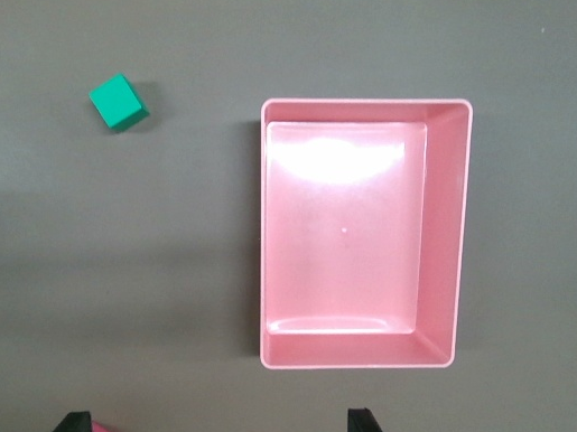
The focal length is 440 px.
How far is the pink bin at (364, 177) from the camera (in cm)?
53.9
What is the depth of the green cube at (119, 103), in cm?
54.5
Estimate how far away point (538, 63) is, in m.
0.571
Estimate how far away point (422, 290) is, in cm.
61.5
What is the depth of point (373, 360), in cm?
55.4
